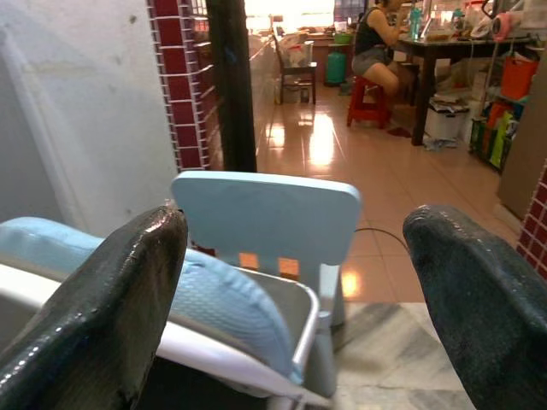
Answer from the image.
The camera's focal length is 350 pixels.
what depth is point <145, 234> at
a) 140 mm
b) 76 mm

b) 76 mm

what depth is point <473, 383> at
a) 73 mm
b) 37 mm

a) 73 mm

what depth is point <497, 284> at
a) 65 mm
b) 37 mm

a) 65 mm

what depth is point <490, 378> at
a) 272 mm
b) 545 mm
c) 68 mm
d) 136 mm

c) 68 mm

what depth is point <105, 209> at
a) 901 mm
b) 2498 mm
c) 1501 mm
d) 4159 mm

a) 901 mm

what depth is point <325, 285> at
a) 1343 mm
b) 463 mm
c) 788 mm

c) 788 mm

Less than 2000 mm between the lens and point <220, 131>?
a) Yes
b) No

a) Yes

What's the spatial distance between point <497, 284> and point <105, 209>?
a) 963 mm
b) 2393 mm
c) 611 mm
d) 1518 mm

a) 963 mm

